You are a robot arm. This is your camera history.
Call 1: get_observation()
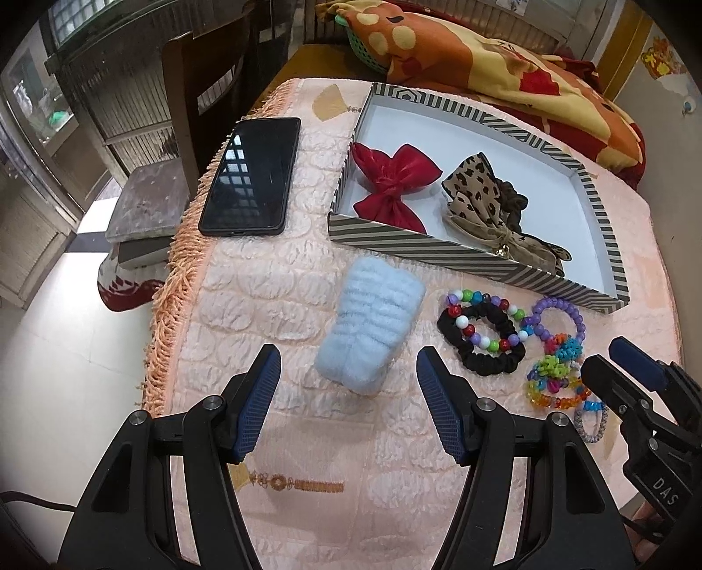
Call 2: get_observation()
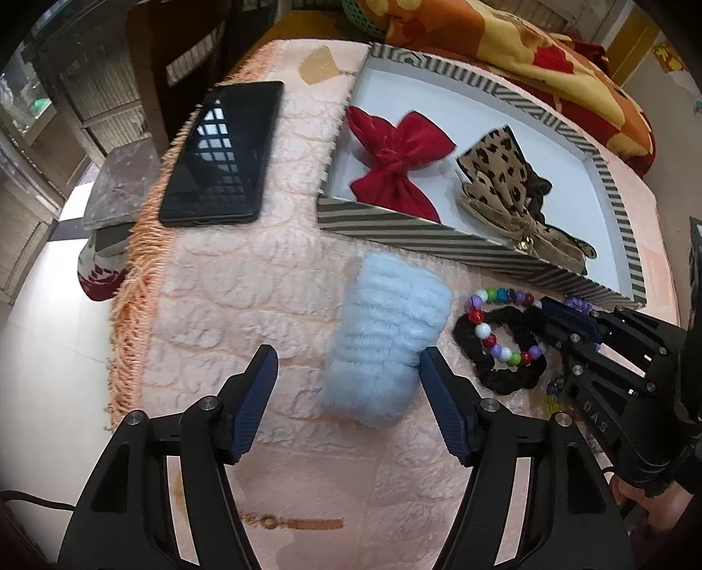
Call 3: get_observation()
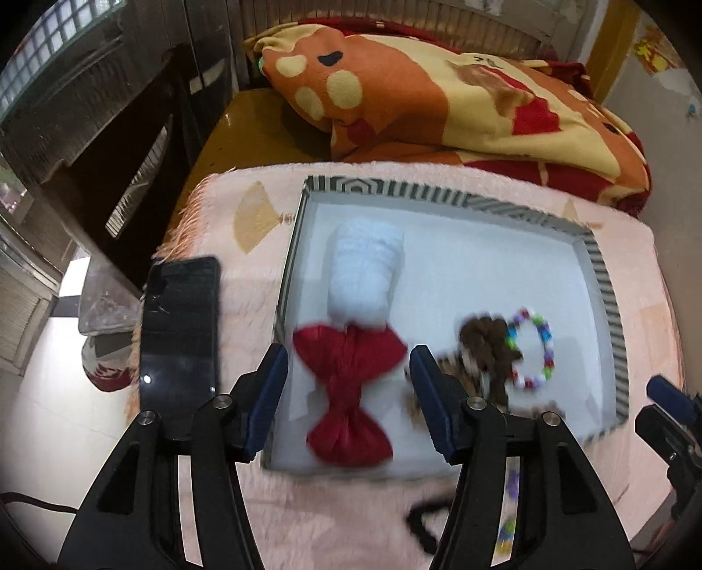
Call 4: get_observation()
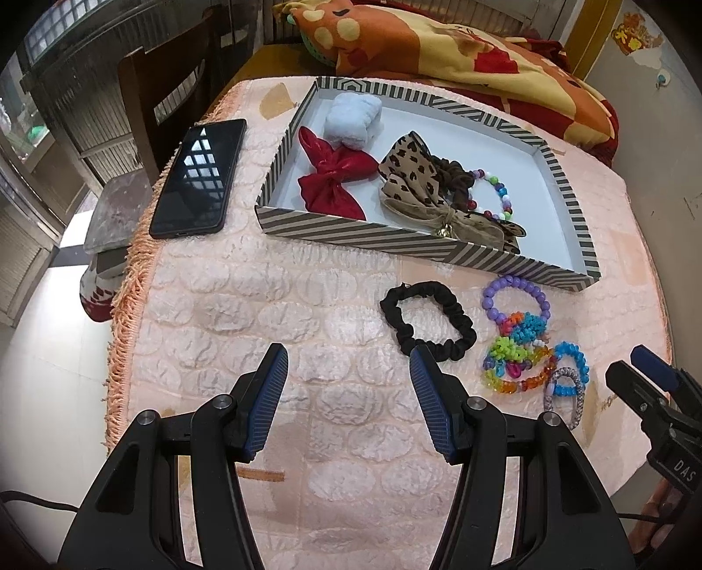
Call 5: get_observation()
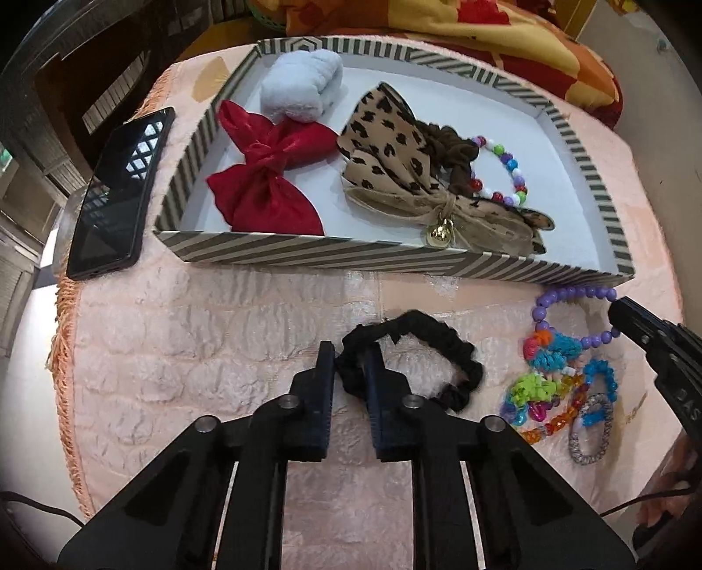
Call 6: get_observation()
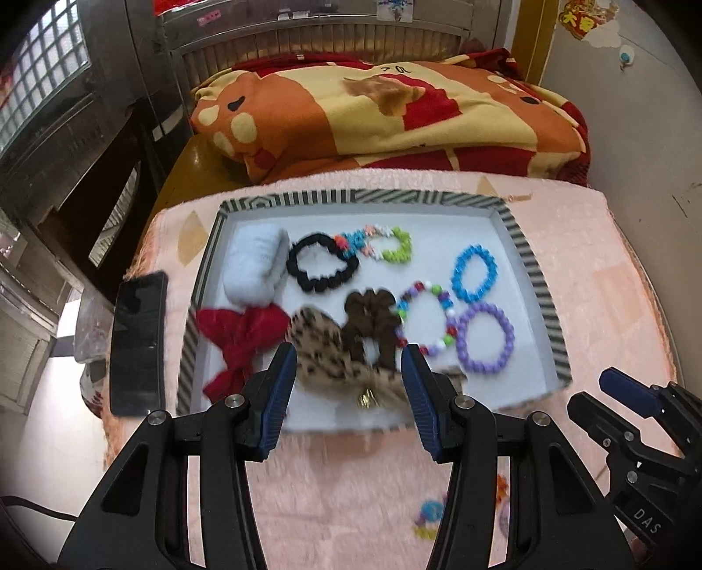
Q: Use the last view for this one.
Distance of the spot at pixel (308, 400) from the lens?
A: Roughly 0.198 m
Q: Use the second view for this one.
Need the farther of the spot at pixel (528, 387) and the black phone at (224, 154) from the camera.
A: The black phone at (224, 154)
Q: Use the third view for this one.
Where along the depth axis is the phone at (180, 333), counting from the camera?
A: Roughly 0.180 m
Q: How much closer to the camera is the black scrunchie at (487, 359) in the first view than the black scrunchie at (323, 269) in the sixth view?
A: 0.089 m
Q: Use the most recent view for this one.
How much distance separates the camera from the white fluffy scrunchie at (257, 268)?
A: Roughly 0.216 m
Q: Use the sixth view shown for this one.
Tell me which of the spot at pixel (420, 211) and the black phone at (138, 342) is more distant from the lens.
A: The spot at pixel (420, 211)
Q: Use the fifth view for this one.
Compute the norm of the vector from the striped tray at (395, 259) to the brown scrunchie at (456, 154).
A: Roughly 0.086 m
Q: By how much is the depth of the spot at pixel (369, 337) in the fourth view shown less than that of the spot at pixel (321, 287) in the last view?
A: 0.058 m
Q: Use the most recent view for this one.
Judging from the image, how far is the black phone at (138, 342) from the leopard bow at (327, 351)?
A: Roughly 0.199 m
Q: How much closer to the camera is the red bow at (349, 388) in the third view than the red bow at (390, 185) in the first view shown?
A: 0.044 m
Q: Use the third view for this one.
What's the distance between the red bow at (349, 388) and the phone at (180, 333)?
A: Roughly 0.136 m
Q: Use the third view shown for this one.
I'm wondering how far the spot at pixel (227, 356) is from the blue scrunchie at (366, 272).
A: Roughly 0.119 m
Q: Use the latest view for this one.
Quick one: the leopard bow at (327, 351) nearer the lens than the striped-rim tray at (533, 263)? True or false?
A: True
